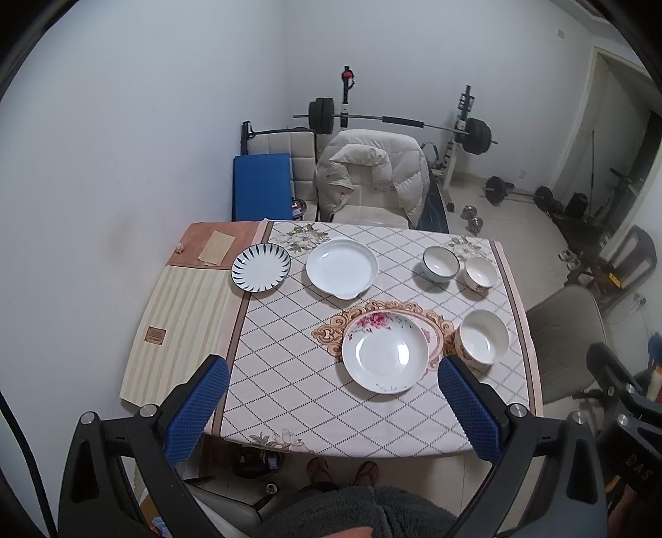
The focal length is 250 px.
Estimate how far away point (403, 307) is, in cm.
62.9
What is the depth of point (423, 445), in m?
0.430
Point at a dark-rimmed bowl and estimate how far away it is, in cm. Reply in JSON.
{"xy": [441, 263], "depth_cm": 70.2}
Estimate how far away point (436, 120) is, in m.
1.769
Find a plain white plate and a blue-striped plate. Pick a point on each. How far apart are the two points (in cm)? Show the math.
Plain white plate: pixel (342, 267), depth ~ 70.8 cm
Blue-striped plate: pixel (261, 269), depth ~ 71.3 cm
Offset across the image ~ 23.4 cm
Depth offset = 71.3 - 70.8 = 0.5 cm
Straight-line distance = sqrt(offset across the image**2 + depth offset**2) = sqrt(23.4**2 + 0.5**2) = 23.4 cm
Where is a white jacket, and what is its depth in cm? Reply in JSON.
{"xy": [371, 178], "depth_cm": 118.7}
